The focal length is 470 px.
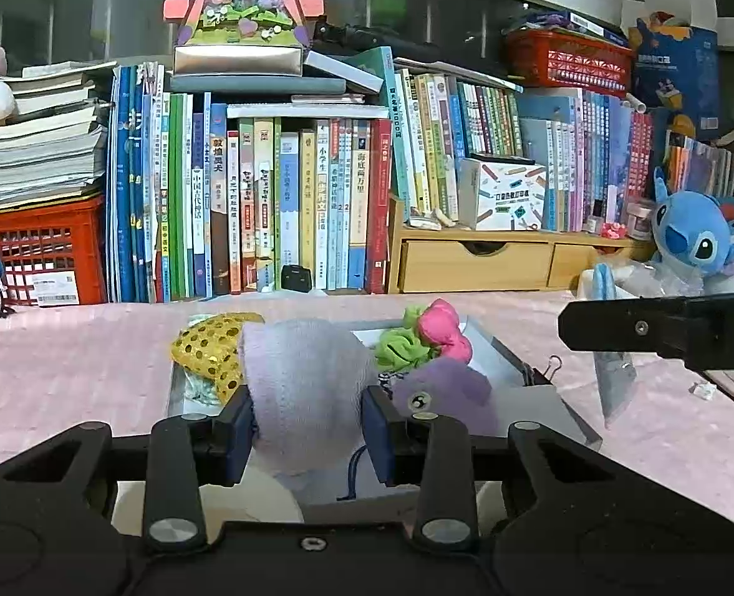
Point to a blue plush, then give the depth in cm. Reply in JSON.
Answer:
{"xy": [703, 246], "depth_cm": 55.0}

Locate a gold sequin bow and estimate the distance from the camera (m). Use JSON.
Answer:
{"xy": [213, 355], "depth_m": 0.298}

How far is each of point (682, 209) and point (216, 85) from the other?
670mm

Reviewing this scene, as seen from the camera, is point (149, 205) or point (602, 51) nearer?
point (149, 205)

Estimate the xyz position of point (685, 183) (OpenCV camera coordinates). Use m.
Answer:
(0.552, -0.186, 0.644)

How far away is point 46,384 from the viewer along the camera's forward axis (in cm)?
33.8

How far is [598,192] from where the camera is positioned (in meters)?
0.69

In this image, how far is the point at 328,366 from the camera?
0.15 meters

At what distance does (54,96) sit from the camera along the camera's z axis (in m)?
0.41

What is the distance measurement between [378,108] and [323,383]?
1.571 feet

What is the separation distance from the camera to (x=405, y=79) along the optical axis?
58.0cm

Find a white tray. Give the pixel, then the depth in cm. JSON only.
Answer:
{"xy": [544, 399], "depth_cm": 31.7}

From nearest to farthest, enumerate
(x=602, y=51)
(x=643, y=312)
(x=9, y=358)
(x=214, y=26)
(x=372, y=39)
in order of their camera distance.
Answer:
(x=643, y=312), (x=9, y=358), (x=214, y=26), (x=372, y=39), (x=602, y=51)

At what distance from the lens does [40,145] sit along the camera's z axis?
398 mm

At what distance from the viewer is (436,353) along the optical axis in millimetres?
380

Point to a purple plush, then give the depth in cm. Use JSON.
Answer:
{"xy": [447, 389], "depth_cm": 29.9}

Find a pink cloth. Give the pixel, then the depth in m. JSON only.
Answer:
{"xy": [4, 365], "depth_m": 0.348}

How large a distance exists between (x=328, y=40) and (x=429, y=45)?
14.5cm

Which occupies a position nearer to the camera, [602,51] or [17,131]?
[17,131]

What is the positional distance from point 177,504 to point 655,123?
872mm

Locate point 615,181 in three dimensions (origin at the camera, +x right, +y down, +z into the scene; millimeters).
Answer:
(429, -193, 698)

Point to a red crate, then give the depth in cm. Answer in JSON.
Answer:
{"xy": [50, 235], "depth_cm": 44.3}

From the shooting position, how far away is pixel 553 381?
1.427 ft
